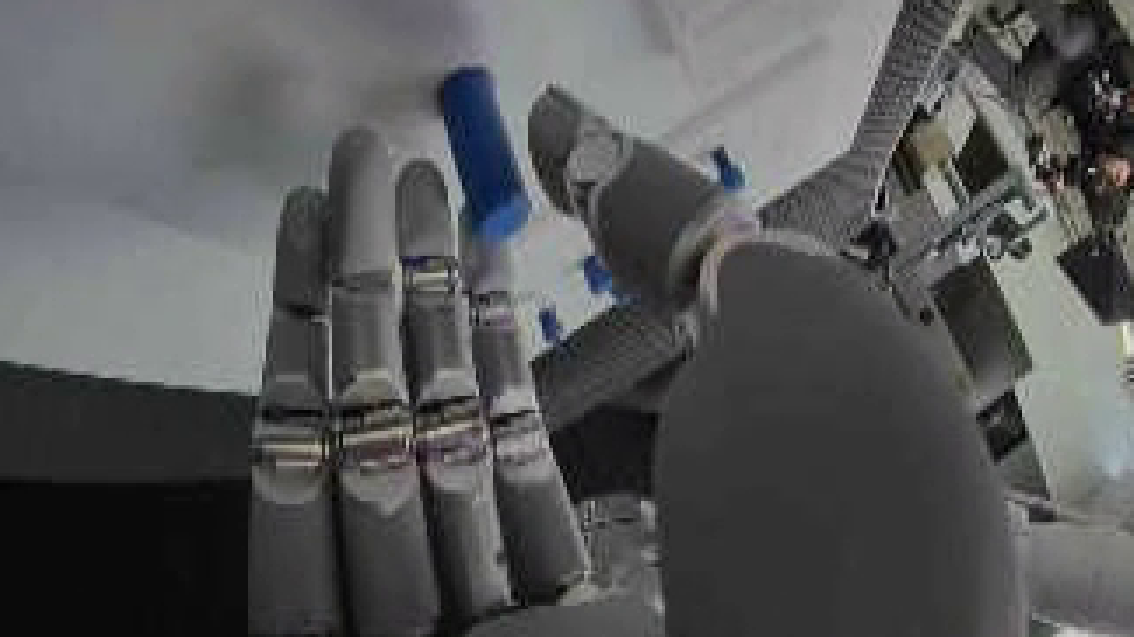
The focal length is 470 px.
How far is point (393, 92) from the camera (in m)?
0.12
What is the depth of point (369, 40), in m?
0.11
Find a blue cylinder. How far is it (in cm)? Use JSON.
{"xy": [488, 166], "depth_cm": 11.3}
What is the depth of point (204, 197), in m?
0.11
